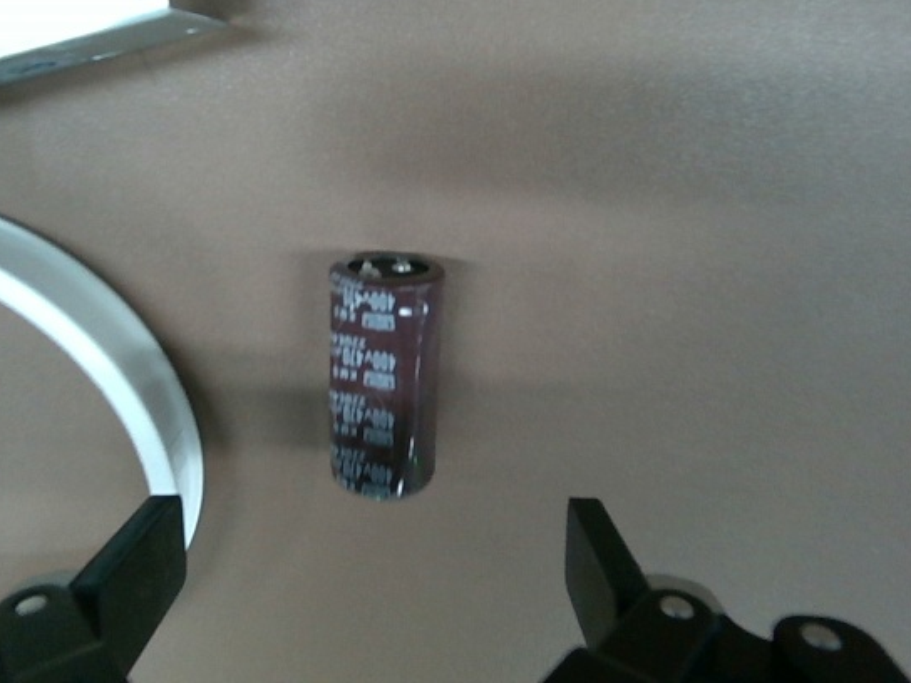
How far away does the electrolytic capacitor sit from the point where this was shot in cm? 16.4
Quick check: width of the electrolytic capacitor in cm? 2.8
